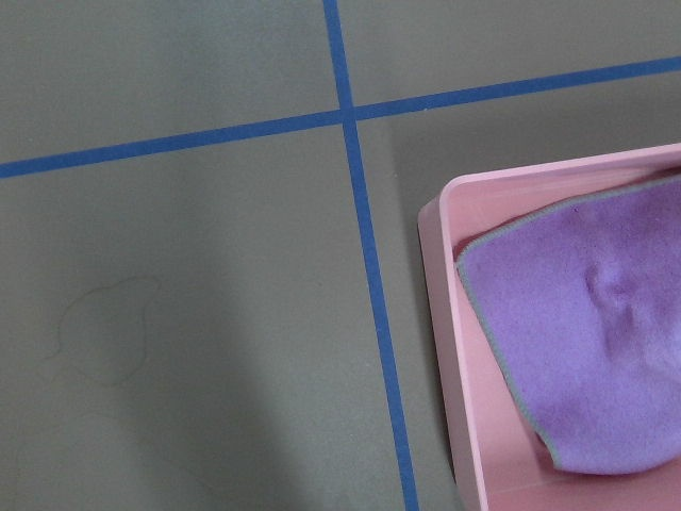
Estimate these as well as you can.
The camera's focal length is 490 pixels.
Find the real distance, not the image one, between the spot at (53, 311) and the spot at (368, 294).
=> It's about 0.225 m.
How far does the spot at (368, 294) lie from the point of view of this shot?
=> The spot at (368, 294) sits about 0.362 m away.
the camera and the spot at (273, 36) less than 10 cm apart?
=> No
